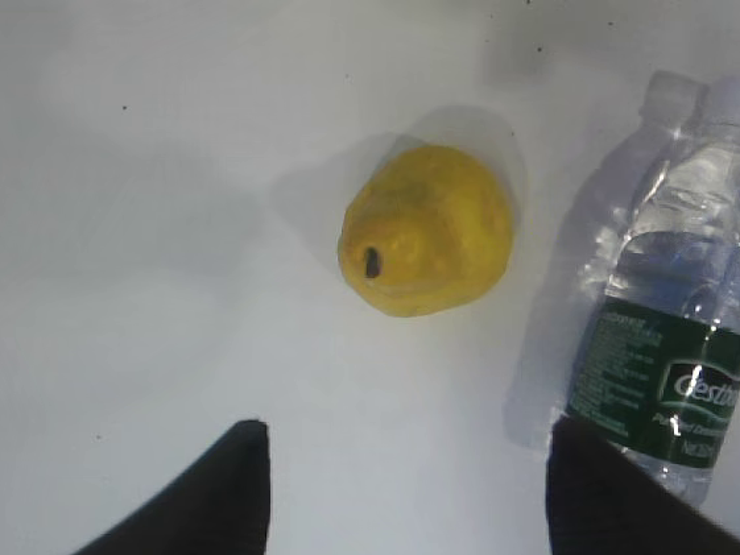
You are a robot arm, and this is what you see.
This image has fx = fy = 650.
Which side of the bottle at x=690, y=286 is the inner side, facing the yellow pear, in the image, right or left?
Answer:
left
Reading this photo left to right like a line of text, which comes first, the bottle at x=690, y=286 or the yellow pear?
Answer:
the yellow pear
